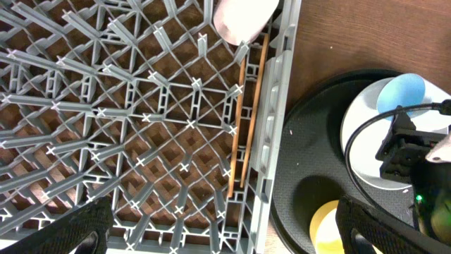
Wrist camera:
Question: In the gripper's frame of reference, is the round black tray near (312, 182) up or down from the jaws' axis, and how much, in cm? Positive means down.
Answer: 18.3

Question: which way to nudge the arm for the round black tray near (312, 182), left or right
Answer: right

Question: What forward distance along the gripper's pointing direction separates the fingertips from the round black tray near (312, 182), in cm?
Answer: 23.8

